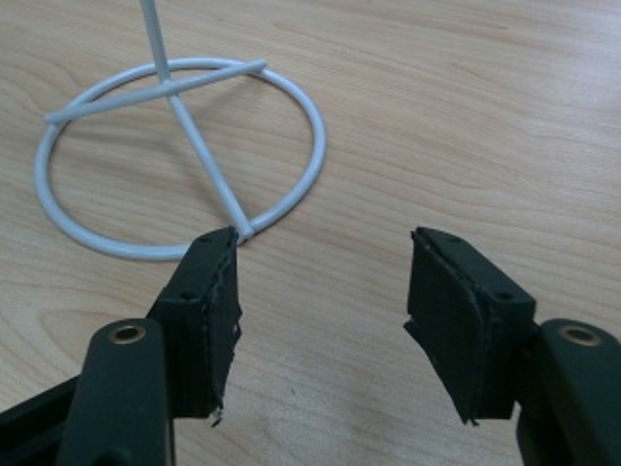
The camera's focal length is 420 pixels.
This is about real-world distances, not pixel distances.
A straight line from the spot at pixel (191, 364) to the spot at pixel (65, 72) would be 23.1 cm long.
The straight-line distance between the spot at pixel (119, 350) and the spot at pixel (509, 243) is 15.7 cm.
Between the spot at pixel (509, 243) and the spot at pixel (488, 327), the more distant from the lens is the spot at pixel (509, 243).
